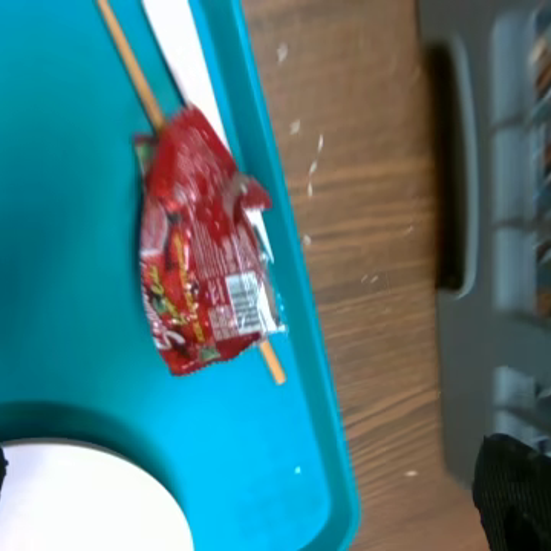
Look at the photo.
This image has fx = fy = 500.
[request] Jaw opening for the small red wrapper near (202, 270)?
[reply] 6.0 cm.
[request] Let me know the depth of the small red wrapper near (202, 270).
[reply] 25.3 cm.
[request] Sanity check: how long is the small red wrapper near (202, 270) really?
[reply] 12.8 cm.
